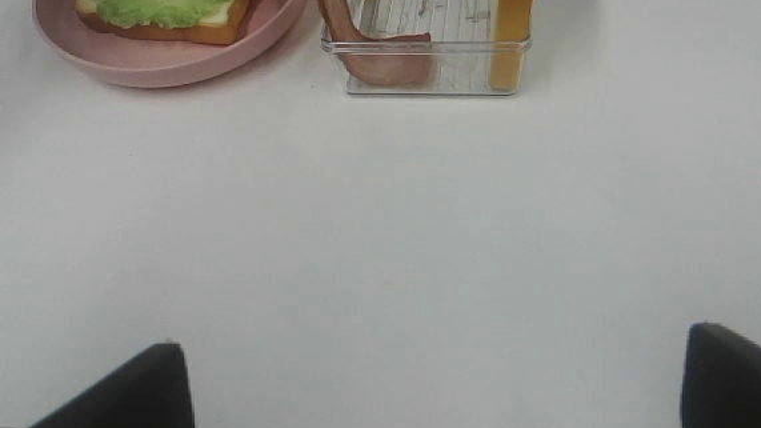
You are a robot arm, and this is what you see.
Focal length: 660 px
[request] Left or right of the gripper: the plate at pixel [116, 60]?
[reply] Left.
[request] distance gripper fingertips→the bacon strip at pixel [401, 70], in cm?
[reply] ~33.1 centimetres.
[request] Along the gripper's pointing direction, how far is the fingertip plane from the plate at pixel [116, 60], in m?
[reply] ~0.385 metres.
